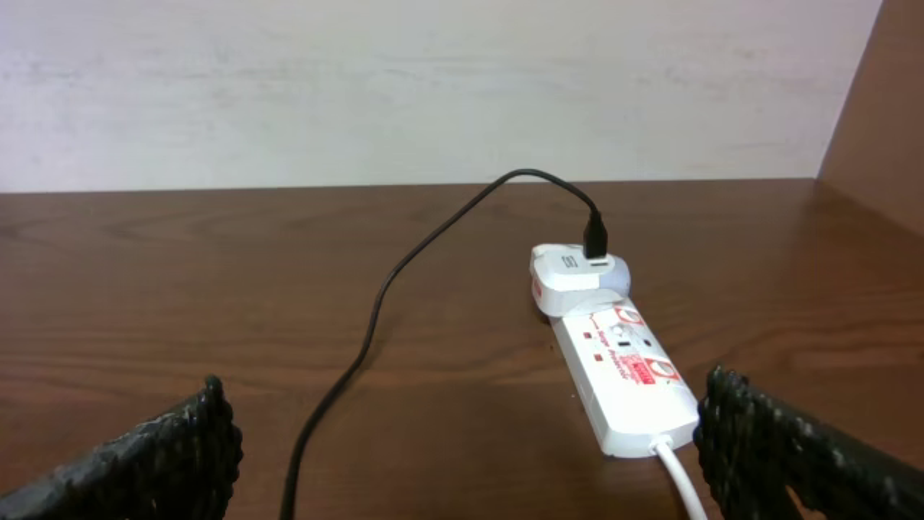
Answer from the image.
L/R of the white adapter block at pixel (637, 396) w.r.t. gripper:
Right
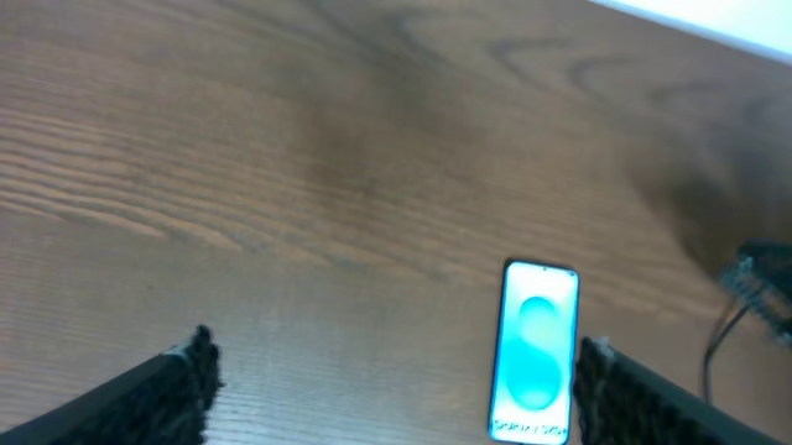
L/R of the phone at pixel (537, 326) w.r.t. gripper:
Right
